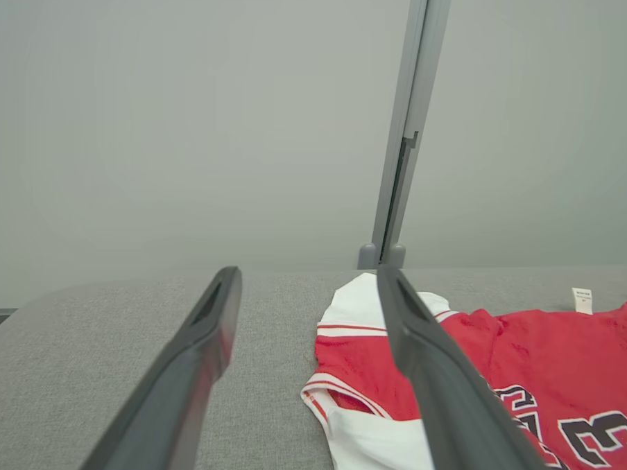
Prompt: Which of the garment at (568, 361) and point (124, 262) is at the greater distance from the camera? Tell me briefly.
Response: Point (124, 262) sits farther back.

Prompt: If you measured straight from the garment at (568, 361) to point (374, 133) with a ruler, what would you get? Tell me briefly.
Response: About 51.6 cm, straight-line.

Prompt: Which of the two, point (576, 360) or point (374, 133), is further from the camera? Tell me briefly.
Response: Point (374, 133) is the more distant one.

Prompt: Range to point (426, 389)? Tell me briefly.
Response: Maybe 7.0 cm.

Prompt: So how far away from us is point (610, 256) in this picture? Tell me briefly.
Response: 90.0 cm.

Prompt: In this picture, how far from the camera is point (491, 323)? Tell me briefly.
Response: Roughly 33.4 cm.

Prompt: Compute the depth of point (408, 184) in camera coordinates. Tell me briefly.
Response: Its depth is about 75.4 cm.

